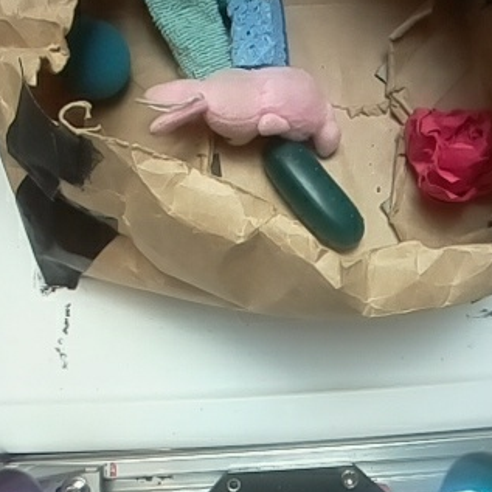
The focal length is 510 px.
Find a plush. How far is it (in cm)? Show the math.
Pixel: (250, 104)
Opposite edges: (146, 90), (334, 115)
Size in the image = √((334 − 146)² + (115 − 90)²) = 190 px
Real size ≈ 10.1 cm
Depth = focal length × real size ÷ size in the image = 510 × 10.1 ÷ 190 = 27.1 cm
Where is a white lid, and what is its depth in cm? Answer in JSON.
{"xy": [270, 385], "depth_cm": 28.4}
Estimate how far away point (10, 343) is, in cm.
29.0
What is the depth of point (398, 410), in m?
0.282
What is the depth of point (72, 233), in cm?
23.4
